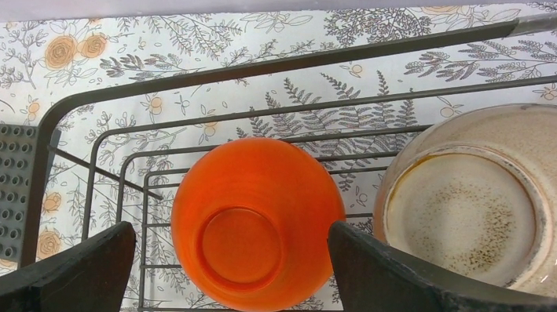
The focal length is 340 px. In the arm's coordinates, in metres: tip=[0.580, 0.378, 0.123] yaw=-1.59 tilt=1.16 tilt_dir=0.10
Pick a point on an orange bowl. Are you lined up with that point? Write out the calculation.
Orange bowl: pixel (258, 202)
Spot straight below the gripper: (243, 235)
Gap right in the image: about 0.008 m
Gap up in the image: about 0.016 m
Image right, in the arm's axes = (cos(yaw), sin(yaw)) = (cos(-1.59), sin(-1.59)) = (-0.019, -1.000)
Image up, in the arm's axes = (-sin(yaw), cos(yaw)) = (1.000, -0.019)
Move = gap right * image right + gap up * image up = 0.008 * (-0.019, -1.000) + 0.016 * (1.000, -0.019) = (0.016, -0.008) m
Target = tip + move = (0.580, 0.378) + (0.016, -0.008) = (0.596, 0.370) m
Distance to move = sqrt(0.016^2 + (-0.008)^2) = 0.018 m
Lined up (within 0.02 m)? 0.018 < 0.02, so yes
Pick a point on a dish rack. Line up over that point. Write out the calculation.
Dish rack: pixel (538, 23)
Spot straight below the gripper: (243, 235)
Gap right in the image: about 0.135 m
Gap up in the image: about 0.086 m
Image right, in the arm's axes = (cos(yaw), sin(yaw)) = (cos(-1.59), sin(-1.59)) = (-0.019, -1.000)
Image up, in the arm's axes = (-sin(yaw), cos(yaw)) = (1.000, -0.019)
Move = gap right * image right + gap up * image up = 0.135 * (-0.019, -1.000) + 0.086 * (1.000, -0.019) = (0.083, -0.137) m
Target = tip + move = (0.580, 0.378) + (0.083, -0.137) = (0.663, 0.241) m
Distance to move = sqrt(0.083^2 + (-0.137)^2) = 0.160 m
Lined up before the move (within 0.02 m)? 0.160 >= 0.02, so no
